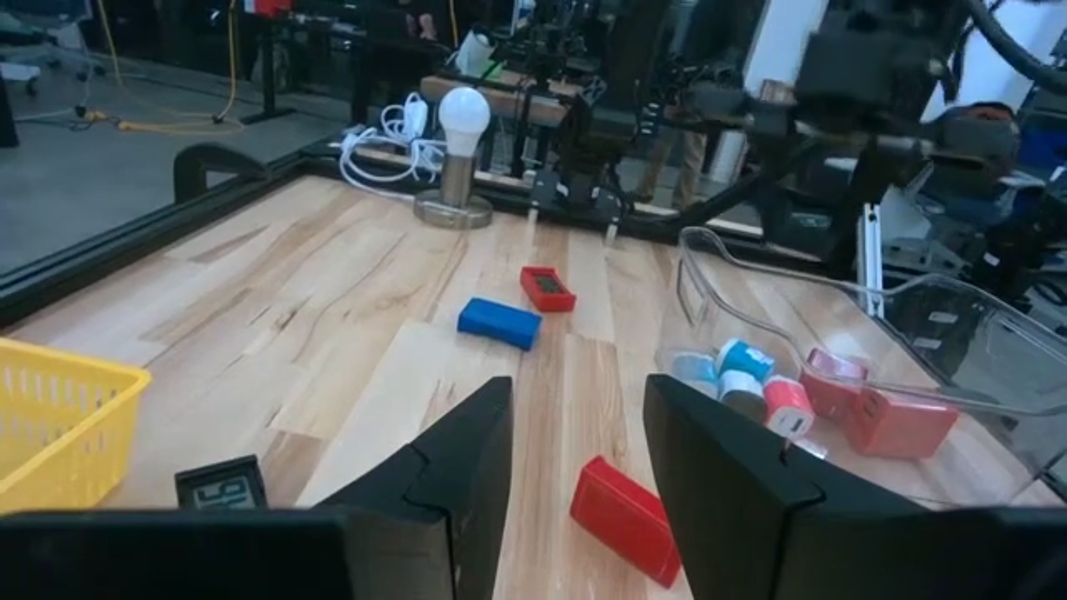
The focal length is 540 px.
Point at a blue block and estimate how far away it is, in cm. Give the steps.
Position in the image: (490, 319)
Edge pixels: (462, 312), (537, 333)
Size in the image = √((537 - 462)² + (333 - 312)²) = 78 px
Real size ≈ 6.4 cm
Depth = focal length · real size / size in the image = 540 · 6.4 / 78 = 44.3 cm
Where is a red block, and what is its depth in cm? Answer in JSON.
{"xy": [897, 425], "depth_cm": 37.3}
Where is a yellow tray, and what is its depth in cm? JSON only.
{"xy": [69, 392], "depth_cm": 24.5}
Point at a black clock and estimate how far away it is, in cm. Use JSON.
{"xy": [220, 485], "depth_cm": 25.3}
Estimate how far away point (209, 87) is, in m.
4.75
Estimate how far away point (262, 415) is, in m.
0.32
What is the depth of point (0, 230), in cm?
222.6
